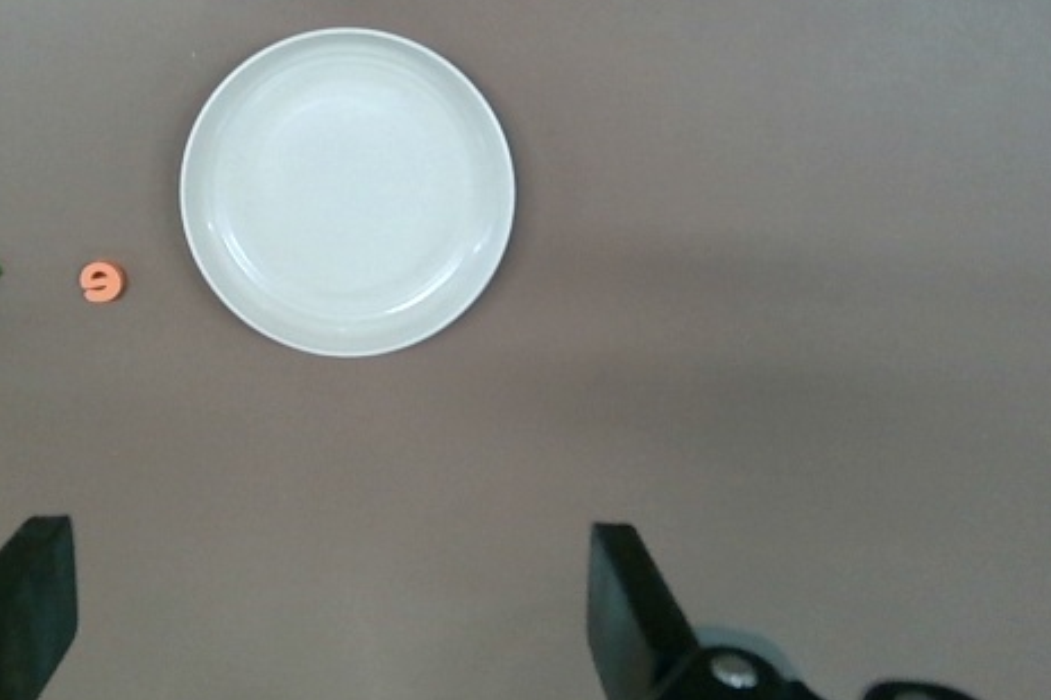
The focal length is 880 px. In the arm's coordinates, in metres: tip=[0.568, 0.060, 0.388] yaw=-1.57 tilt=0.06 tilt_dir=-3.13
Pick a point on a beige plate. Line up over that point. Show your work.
Beige plate: at (347, 191)
Spot straight below the gripper: (373, 209)
Error right in the image ≈ -0.015 m
Error up in the image ≈ 0.012 m
Image right, in the arm's axes = (cos(yaw), sin(yaw)) = (cos(-1.57), sin(-1.57)) = (0.001, -1.000)
Image up, in the arm's axes = (-sin(yaw), cos(yaw)) = (1.000, 0.001)
Move = error right × image right + error up × image up = -0.015 × (0.001, -1.000) + 0.012 × (1.000, 0.001) = (0.012, 0.015) m
New position = tip + move = (0.568, 0.060) + (0.012, 0.015) = (0.580, 0.075) m
Length of the move = √(0.012² + 0.015²) = 0.019 m
Lined up before the move (within 0.02 m)? 0.019 < 0.02, so yes
